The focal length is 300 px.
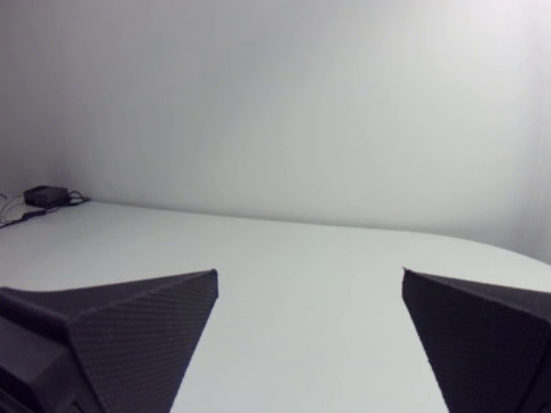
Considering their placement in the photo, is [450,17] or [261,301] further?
[450,17]

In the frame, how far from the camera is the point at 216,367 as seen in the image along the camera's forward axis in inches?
13.03

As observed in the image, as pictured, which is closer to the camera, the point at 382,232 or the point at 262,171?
the point at 382,232

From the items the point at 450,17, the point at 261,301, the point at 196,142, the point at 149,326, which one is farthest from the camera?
the point at 196,142

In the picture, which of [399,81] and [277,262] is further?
[399,81]

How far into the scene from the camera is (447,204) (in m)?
0.704

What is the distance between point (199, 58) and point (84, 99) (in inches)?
20.52

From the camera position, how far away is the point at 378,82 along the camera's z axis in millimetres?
660

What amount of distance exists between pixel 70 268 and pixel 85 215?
1.286 ft

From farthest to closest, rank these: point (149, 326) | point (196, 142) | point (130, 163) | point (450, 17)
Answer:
point (130, 163) > point (196, 142) > point (450, 17) > point (149, 326)

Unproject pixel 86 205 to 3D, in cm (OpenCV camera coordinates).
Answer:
(-70.5, 0.1, 96.3)

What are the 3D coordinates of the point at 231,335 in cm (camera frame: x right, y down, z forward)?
(-6.5, 17.8, 39.1)

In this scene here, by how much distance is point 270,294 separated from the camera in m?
0.489

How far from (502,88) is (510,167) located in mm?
217

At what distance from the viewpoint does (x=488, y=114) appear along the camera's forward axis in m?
0.602

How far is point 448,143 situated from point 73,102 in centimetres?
127.2

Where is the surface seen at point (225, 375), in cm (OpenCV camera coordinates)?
(-6.5, 20.1, 31.9)

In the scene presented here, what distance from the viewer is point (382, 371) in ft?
1.019

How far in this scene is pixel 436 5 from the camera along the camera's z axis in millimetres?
551

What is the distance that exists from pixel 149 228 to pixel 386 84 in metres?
0.716

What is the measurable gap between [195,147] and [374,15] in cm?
60.2

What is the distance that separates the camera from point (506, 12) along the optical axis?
19.31 inches

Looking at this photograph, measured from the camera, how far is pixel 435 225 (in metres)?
0.729
